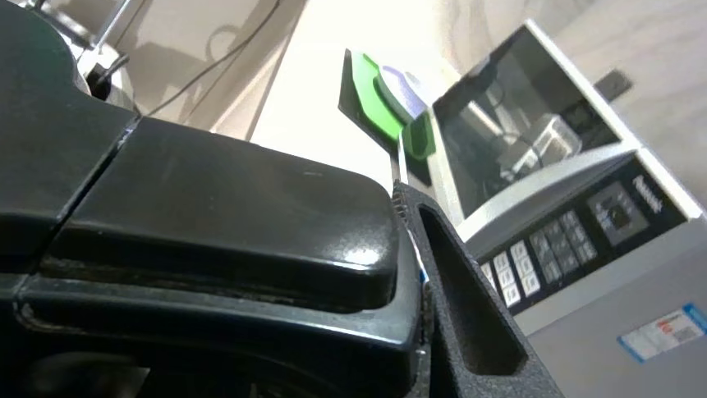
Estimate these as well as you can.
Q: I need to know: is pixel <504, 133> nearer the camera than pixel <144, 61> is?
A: yes
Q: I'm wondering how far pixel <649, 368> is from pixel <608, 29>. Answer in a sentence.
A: They're about 38.5 inches apart.
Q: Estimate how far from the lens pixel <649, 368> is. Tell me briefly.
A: Estimated at 19.9 inches.
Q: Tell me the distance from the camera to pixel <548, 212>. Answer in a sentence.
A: I'd say 20.7 inches.
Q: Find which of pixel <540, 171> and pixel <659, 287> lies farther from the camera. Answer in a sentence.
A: Pixel <540, 171> is the more distant one.
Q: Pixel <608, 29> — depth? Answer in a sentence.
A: I'd estimate 50.1 inches.
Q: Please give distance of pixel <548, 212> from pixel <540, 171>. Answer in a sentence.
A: My estimate is 1.7 inches.
